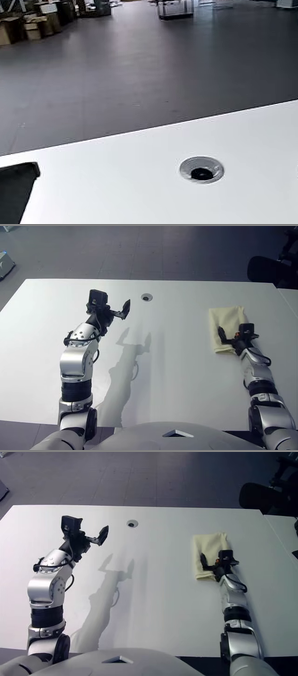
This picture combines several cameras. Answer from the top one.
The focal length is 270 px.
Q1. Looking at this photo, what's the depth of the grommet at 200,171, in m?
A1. 0.369 metres

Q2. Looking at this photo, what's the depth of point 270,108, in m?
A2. 0.545 metres

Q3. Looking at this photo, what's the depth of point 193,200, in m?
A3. 0.316 metres

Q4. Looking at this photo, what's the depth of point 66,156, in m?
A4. 0.451 metres

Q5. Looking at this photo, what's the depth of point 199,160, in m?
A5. 0.393 metres

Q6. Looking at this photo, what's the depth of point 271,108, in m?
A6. 0.545 metres

